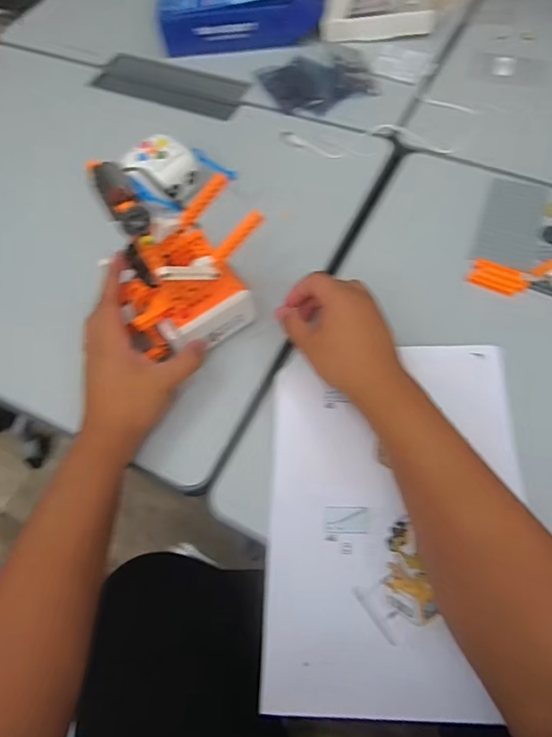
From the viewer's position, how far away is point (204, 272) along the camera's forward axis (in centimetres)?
42.2

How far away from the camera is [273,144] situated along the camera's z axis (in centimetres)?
64.0

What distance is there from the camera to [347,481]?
430 millimetres

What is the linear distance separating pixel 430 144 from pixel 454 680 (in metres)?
0.574

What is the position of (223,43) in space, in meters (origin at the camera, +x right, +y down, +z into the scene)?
(-0.075, -0.479, 0.740)

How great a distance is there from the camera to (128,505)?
3.498 ft

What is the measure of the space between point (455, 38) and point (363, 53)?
0.138 m

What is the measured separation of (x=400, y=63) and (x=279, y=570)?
0.689m

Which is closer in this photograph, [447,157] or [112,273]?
[112,273]

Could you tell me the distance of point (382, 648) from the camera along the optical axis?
0.371 meters

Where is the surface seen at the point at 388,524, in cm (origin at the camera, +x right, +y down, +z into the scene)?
(9.4, 13.1, 40.8)

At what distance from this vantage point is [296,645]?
0.378 metres

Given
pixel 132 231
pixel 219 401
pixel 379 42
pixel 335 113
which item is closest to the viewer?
pixel 132 231

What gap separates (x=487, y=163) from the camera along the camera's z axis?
1.924 feet

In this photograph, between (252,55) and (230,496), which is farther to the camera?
(252,55)

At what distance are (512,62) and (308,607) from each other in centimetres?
74.6

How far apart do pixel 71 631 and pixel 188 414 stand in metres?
0.201

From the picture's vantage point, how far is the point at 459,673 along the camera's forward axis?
350 millimetres

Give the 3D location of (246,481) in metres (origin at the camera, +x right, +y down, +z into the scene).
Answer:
(-0.024, 0.100, 0.440)

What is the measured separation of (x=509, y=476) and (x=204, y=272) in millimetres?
318

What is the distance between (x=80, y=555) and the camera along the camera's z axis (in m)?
0.374

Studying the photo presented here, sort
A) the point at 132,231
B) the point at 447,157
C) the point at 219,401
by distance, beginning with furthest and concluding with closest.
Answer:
the point at 447,157 > the point at 219,401 > the point at 132,231

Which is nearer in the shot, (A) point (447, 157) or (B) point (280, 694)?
(B) point (280, 694)
